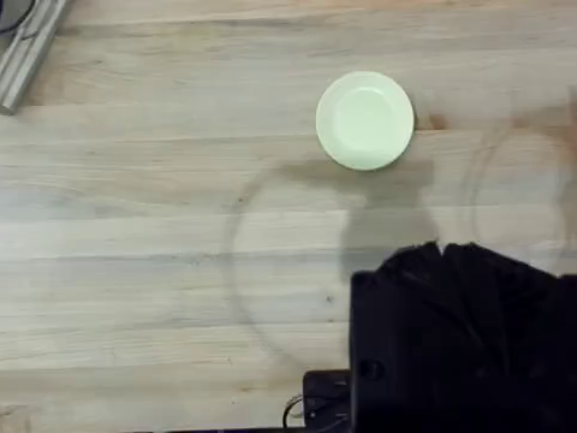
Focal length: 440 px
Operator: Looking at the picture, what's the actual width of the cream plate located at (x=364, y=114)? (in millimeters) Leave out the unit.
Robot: 115
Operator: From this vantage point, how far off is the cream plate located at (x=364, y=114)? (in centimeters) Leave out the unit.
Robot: 51.9
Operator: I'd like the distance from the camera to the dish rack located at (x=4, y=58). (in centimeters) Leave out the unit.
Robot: 50.2
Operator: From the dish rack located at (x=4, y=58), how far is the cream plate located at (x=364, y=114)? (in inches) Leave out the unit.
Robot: 16.5
